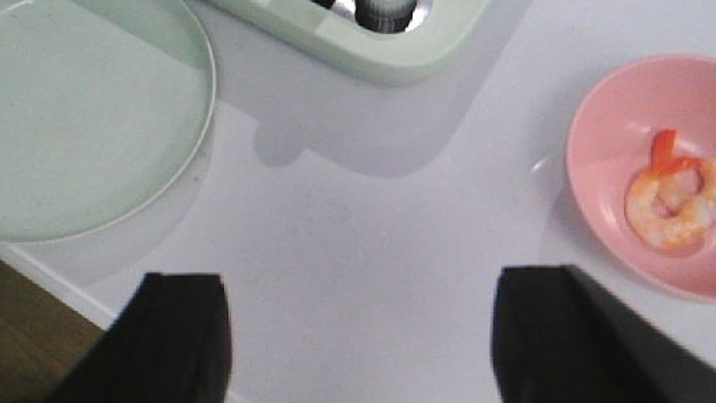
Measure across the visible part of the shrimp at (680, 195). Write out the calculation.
Actual span ≈ 5.9 cm
Edges: (653, 247), (702, 157)
Apparent span = √((702 − 653)² + (247 − 157)²) = 102 px
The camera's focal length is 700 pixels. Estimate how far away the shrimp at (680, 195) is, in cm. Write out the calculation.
Distance = focal length × actual span / apparent span = 700 × 5.9 / 102 = 40.5 cm
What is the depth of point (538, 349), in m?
0.093
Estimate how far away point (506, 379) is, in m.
0.107
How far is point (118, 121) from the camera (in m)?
0.414
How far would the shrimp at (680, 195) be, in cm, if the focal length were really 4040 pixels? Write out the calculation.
Distance = focal length × actual span / apparent span = 4040 × 5.9 / 102 = 233.7 cm
